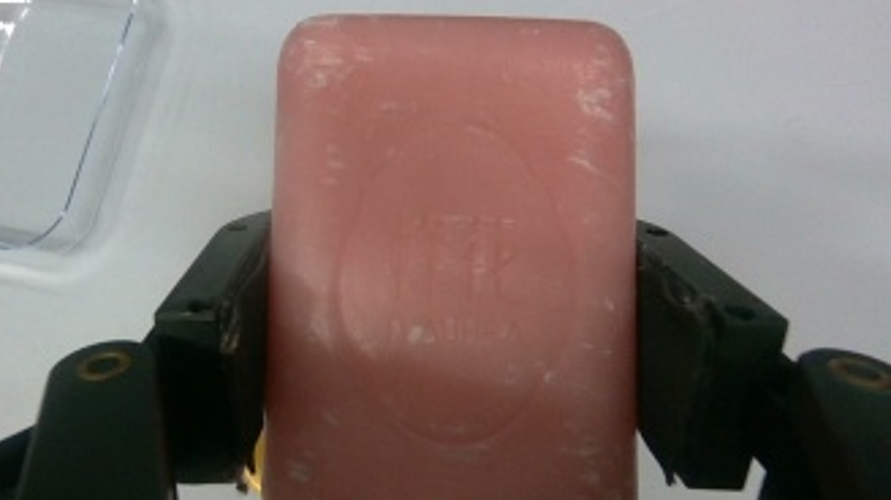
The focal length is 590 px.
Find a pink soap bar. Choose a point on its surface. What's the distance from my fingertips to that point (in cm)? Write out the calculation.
Where the fingertips would meet: at (426, 265), depth ~ 11.2 cm
Pink soap bar: at (449, 436), depth ~ 7.9 cm
Forward = object depth - fingertip depth = 7.9 - 11.2 = -3.3 cm
Right of the fingertips ~ 0.1 cm
Down from the fingertips ~ 2.1 cm
Total distance = sqrt(forward**2 + right**2 + down**2) = sqrt((-3.3)**2 + 0.1**2 + 2.1**2) = 3.9 cm
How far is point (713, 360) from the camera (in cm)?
6.9
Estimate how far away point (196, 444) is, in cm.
7.2
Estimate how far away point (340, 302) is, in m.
0.081
